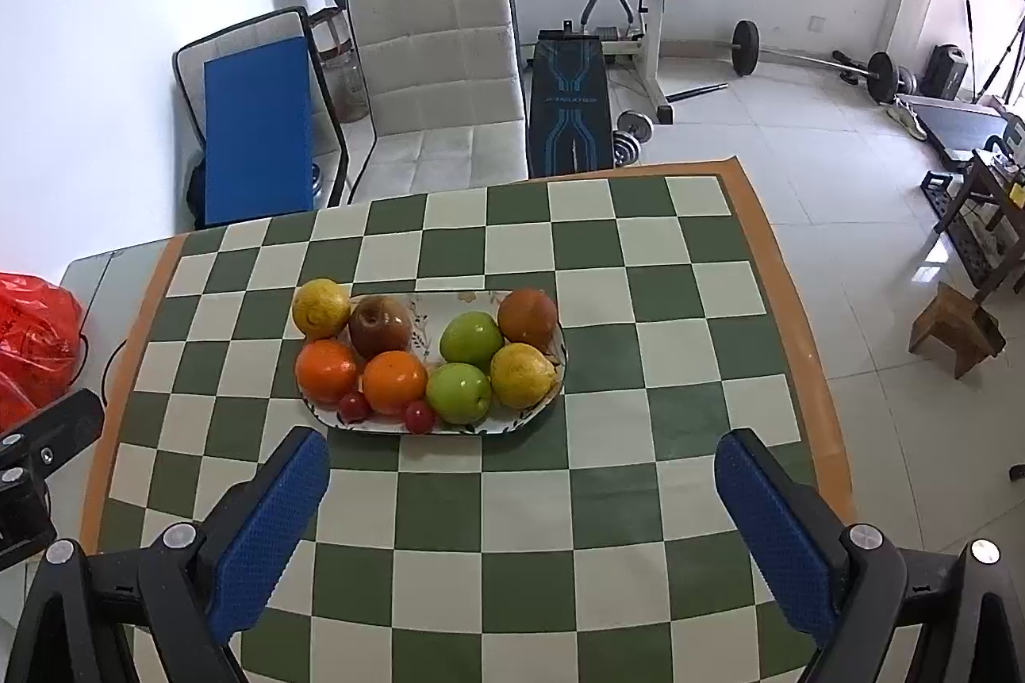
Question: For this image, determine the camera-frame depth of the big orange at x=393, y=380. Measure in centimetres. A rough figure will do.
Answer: 42 cm

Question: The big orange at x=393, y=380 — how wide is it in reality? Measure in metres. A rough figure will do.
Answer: 0.06 m

